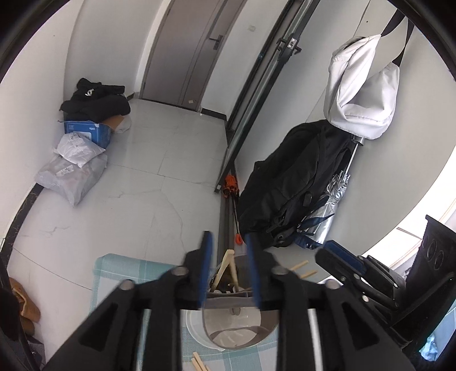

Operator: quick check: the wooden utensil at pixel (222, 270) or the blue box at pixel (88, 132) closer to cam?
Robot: wooden utensil
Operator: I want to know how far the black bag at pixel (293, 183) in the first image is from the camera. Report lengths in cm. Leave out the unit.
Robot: 39.4
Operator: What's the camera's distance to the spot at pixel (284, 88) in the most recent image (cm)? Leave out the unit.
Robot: 77.8
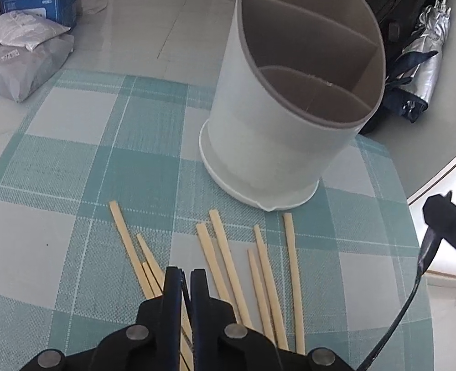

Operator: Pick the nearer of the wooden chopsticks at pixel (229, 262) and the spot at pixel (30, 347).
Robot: spot at pixel (30, 347)
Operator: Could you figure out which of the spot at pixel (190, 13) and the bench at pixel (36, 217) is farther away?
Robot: spot at pixel (190, 13)
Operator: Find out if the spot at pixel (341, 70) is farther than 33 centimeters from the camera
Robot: No.
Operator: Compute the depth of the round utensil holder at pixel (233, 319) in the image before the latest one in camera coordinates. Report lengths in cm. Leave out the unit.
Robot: 19.0
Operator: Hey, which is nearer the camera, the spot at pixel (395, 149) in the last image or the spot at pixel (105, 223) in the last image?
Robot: spot at pixel (105, 223) in the last image
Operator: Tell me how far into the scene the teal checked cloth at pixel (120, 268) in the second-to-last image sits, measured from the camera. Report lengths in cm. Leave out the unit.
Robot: 26.0
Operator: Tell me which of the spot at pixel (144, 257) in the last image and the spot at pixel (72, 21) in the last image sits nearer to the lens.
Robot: spot at pixel (144, 257) in the last image
